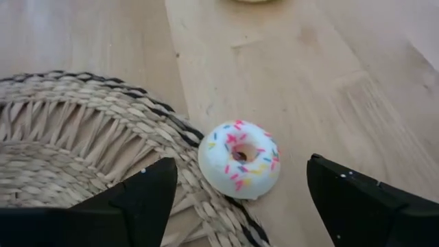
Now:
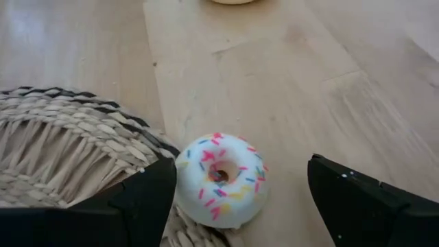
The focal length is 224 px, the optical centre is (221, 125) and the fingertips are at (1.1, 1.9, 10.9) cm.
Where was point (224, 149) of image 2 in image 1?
[244, 133]
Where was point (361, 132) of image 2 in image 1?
[362, 125]
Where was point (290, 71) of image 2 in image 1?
[301, 68]
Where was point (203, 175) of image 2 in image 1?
[228, 154]
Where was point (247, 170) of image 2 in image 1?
[264, 151]
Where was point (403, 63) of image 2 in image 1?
[402, 65]
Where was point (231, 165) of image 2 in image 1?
[250, 147]
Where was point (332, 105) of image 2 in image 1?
[337, 100]
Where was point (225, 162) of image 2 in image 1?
[245, 145]
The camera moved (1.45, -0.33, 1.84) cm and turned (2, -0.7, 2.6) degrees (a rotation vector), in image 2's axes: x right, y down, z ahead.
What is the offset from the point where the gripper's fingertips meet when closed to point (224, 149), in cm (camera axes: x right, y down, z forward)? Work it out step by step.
Same point in image 1: (244, 133)
Lens distortion: small
Corrected for the turn = (244, 133) rotated by (-2, 0.7, -2.6) degrees = (247, 140)
Shift in x = 247 - 224 = 23 px
Pixels from centre = 247 - 221 = 26 px
Depth = (focal length · move right - pixels from centre · move ahead) / shift = (224 · 1.45 - 26 · 1.84) / 23 = (324.8 - 47.84) / 23 = 276.96 / 23 = 12.0 cm
Right of the camera = (x - centre x) · depth / focal length = (224 - 221) · 12.0 / 224 = 0.2 cm
Down from the camera = (y - centre y) · depth / focal length = (149 - 125) · 12.0 / 224 = 1.3 cm
From the fingertips = (right, down, depth) - fingertips = (0.2, 1.3, 12.0) - (1.1, 1.9, 10.9) = (-0.9, -0.6, 1.1) cm
If I closed now, would that point be between the fingertips? maybe
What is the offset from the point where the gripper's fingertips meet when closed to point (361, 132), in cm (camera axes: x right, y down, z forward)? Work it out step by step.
Same point in image 1: (362, 125)
Lens distortion: small
Corrected for the turn = (362, 125) rotated by (-2, 0.7, -2.6) degrees = (366, 126)
Shift in y = 126 - 132 = -6 px, too small to triangulate
Estimated depth ≈ 13.0 cm
Right of the camera = (x - centre x) · depth / focal length = (361 - 221) · 13.0 / 224 = 8.1 cm
Down from the camera = (y - centre y) · depth / focal length = (132 - 125) · 13.0 / 224 = 0.4 cm
From the fingertips = (right, down, depth) - fingertips = (8.1, 0.4, 13.0) - (1.1, 1.9, 10.9) = (7.0, -1.5, 2.1) cm
If I closed now, would that point be between the fingertips? no
